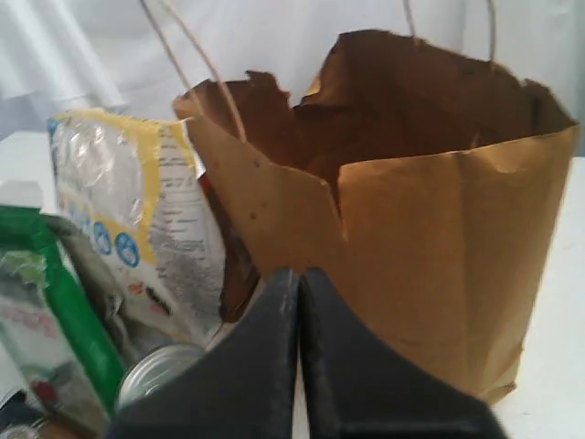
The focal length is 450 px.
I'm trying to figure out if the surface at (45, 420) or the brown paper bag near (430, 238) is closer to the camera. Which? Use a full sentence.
From the camera's viewpoint, the closer of the surface at (45, 420) and the brown paper bag near (430, 238) is the brown paper bag near (430, 238).
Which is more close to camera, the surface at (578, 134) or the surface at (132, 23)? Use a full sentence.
Out of the surface at (578, 134) and the surface at (132, 23), closest to the camera is the surface at (578, 134).
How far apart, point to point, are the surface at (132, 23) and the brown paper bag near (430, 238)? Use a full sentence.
Taking depth into account, the surface at (132, 23) and the brown paper bag near (430, 238) are 91 centimeters apart.
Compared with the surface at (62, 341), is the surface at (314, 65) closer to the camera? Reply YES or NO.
NO
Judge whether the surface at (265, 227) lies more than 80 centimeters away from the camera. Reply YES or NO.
NO
